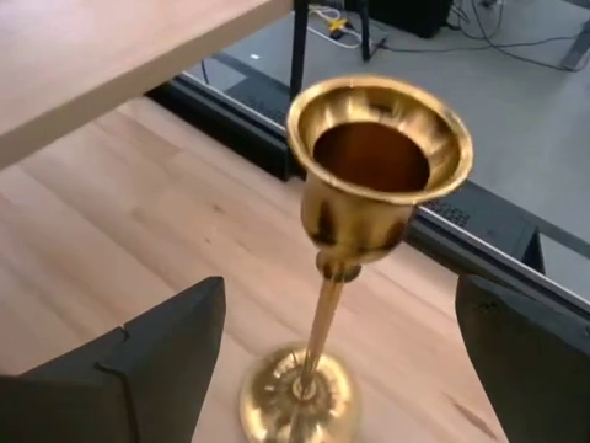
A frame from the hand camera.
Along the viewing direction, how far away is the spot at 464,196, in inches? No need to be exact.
21 in

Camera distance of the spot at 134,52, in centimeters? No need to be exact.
16 cm

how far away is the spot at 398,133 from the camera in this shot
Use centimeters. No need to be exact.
8 cm

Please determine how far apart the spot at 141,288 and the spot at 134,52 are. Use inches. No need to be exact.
6 in

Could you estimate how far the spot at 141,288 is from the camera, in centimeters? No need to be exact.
27 cm

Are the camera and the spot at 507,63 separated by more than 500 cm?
no

